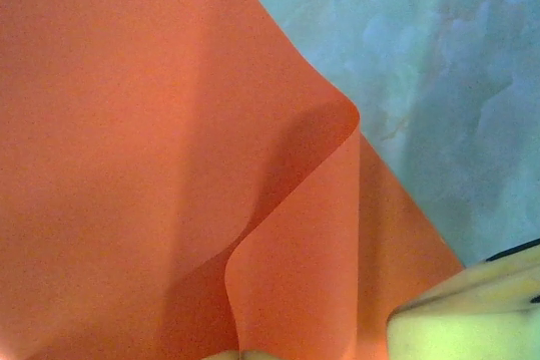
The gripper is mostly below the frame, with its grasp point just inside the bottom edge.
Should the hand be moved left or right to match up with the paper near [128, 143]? Left, as far as I can tell.
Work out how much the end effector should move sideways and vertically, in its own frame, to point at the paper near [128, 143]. Move the gripper 2.5 cm to the left and 4.5 cm up.
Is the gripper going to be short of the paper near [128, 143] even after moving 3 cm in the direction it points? Nope
